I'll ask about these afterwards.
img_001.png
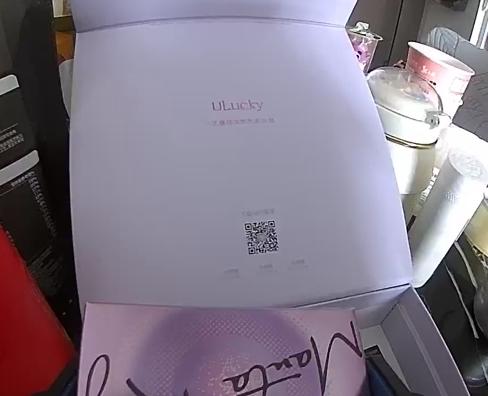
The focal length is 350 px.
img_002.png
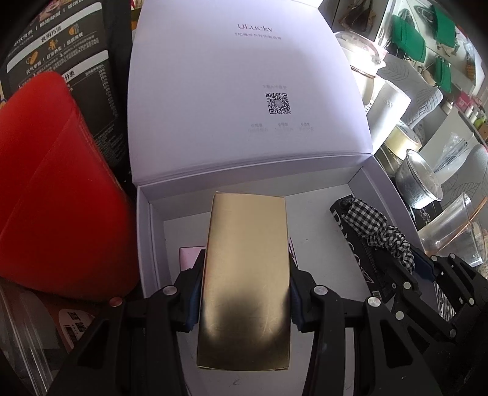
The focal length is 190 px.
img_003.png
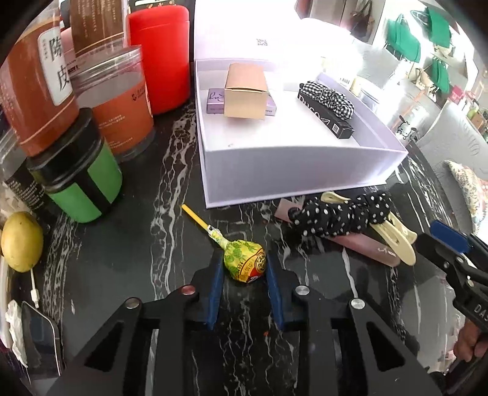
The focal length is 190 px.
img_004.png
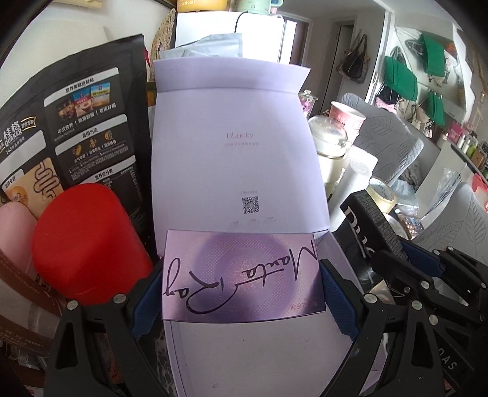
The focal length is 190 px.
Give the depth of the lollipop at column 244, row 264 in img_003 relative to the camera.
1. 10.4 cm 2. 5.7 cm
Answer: 1
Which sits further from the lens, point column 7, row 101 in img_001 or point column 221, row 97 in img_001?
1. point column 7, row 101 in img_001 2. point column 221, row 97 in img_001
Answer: 2
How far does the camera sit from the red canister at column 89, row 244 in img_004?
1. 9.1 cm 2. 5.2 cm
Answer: 1
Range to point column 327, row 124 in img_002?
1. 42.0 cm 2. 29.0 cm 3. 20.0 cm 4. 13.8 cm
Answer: 4
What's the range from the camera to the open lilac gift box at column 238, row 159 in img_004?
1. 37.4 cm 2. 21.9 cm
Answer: 2
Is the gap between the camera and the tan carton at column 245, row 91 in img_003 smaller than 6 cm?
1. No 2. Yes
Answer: 1
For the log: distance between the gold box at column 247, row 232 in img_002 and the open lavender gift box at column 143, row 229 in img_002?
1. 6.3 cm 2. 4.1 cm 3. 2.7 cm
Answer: 1
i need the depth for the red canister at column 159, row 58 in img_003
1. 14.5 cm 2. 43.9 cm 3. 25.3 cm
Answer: 1
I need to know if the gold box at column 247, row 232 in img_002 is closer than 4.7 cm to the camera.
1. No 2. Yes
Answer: 1
